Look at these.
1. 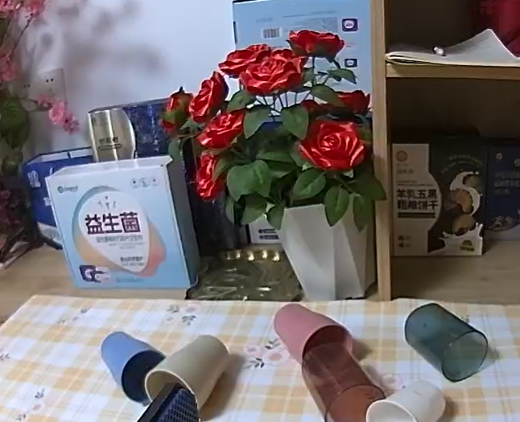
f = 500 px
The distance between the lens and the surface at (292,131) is 60cm.
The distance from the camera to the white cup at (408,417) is 44cm.
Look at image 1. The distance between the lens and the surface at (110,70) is 111cm.
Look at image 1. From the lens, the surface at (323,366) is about 52cm away.
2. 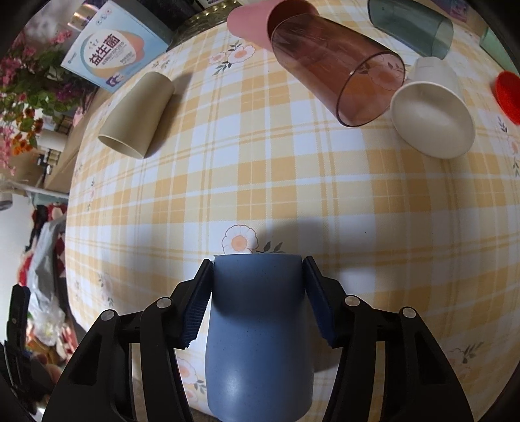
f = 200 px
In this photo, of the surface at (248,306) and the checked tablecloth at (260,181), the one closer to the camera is the surface at (248,306).
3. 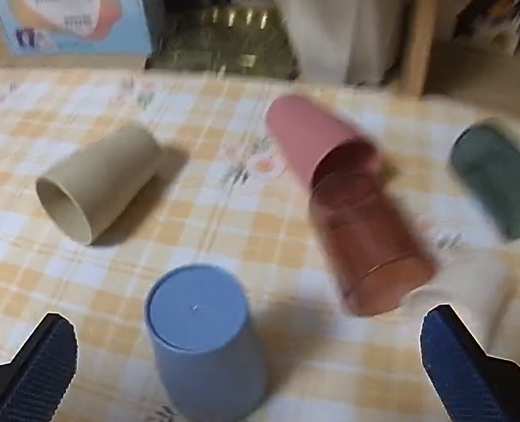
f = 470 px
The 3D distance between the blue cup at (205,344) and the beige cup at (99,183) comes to 19cm.
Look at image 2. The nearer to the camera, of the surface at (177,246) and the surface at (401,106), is the surface at (401,106).
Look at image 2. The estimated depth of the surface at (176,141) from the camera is 20cm.
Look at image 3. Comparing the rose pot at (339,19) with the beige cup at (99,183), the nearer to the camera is the beige cup.
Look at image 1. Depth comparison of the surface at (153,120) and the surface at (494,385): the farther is the surface at (153,120).
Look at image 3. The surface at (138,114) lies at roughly 50cm from the camera.
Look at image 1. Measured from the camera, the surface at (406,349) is 61cm away.
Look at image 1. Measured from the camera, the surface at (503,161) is 86cm away.
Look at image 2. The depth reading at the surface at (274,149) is 16cm.
